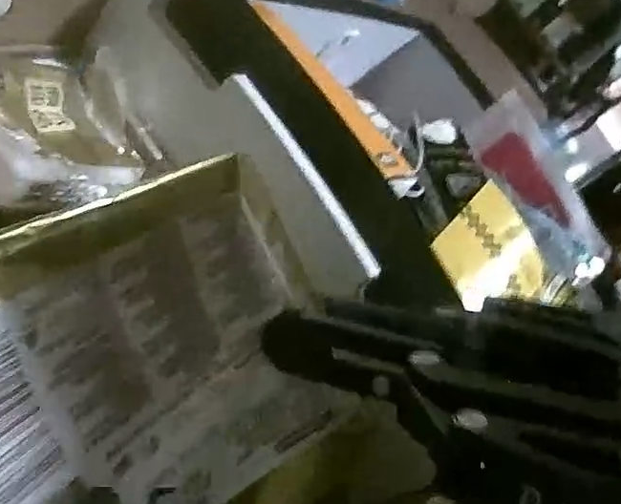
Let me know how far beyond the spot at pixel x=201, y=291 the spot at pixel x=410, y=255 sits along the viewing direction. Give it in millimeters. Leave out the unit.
123
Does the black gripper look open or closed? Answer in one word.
Closed
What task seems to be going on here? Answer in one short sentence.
The gripper seems to be reaching over or handling a box with gold edges.
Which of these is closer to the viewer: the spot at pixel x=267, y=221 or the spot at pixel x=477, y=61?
spot at pixel x=267, y=221
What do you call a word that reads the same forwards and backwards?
A palindrome
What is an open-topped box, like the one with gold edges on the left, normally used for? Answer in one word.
Storage
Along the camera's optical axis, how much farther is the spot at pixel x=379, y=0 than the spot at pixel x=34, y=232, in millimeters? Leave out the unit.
1170
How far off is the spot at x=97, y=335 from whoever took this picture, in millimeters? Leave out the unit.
128
